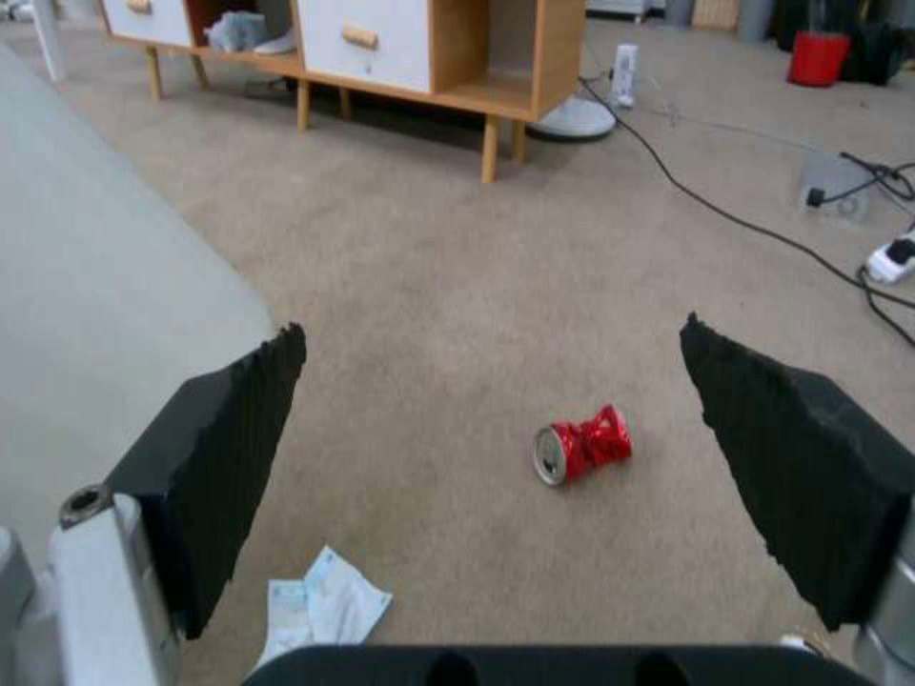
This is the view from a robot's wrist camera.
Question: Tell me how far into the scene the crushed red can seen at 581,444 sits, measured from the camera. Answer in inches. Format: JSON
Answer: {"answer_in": 22.4}

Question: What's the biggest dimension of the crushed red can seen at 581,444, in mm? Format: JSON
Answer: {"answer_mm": 120}

